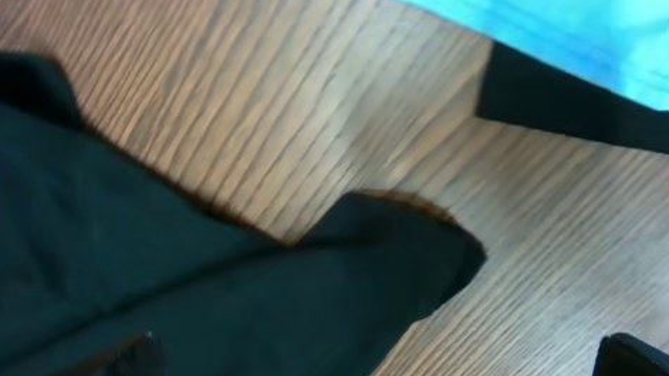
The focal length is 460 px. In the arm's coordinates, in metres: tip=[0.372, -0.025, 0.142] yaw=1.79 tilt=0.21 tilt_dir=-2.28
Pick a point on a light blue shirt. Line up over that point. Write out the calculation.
Light blue shirt: at (611, 13)
Spot straight below the gripper: (417, 182)
Gap right in the picture ≈ 0.083 m
Gap up in the picture ≈ 0.081 m
Picture right, in the arm's axes = (cos(yaw), sin(yaw)) = (cos(1.79), sin(1.79)) = (-0.217, 0.976)
Picture up, in the arm's axes = (-sin(yaw), cos(yaw)) = (-0.976, -0.217)
Move = gap right × picture right + gap up × picture up = 0.083 × (-0.217, 0.976) + 0.081 × (-0.976, -0.217) = (-0.097, 0.063) m
New position = tip + move = (0.372, -0.025) + (-0.097, 0.063) = (0.275, 0.038) m
Length of the move = √((-0.097)² + 0.063²) = 0.116 m
Lined up already (within 0.02 m)? 0.116 ≥ 0.02, so no
